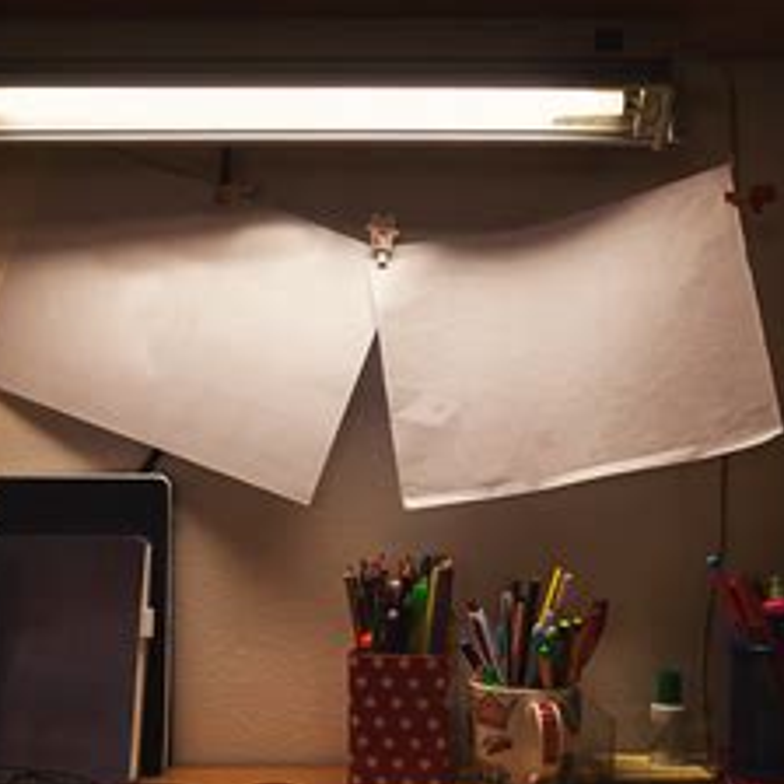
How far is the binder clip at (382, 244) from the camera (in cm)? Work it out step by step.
Endpoints: (381, 214), (381, 269)
Physical size ≈ 5.3 cm
Size in the image = 269 − 214 = 55 px
Focal length ≈ 1110 px
Depth = focal length × physical size / size in the image = 1110 × 5.3 / 55 = 107.0 cm
